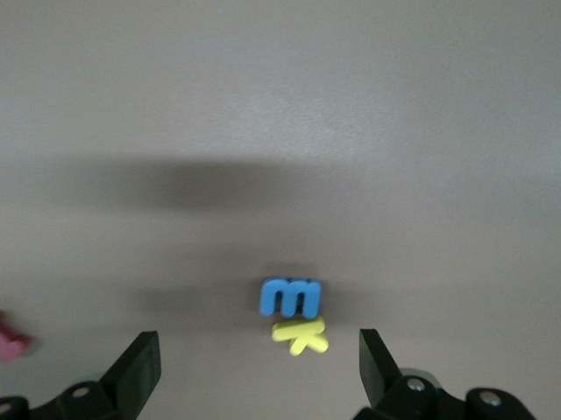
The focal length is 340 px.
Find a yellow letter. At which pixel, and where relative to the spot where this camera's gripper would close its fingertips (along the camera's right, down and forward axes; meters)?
[300, 334], offset (0.022, 0.019, 0.052)

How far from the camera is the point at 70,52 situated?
0.629ft

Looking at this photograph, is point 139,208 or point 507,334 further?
point 507,334

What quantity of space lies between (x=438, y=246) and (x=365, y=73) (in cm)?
12.0

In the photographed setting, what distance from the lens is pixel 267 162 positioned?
0.680 feet

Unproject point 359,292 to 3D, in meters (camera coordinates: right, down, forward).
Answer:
(0.051, 0.054, 0.223)

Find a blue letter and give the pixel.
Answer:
(289, 298)

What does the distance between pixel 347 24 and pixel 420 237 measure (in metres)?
0.139

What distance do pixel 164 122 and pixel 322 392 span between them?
8.06 inches

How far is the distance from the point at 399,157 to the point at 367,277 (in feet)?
0.261

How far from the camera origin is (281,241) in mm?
215

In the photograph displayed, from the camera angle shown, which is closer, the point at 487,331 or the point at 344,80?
the point at 344,80

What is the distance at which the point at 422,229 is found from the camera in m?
0.219

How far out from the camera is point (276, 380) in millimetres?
229

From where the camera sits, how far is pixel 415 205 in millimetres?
217

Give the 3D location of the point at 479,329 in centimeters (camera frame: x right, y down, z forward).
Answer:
(13.6, 8.2, 23.2)

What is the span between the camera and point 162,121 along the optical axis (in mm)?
200

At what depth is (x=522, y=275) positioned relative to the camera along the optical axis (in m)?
0.228
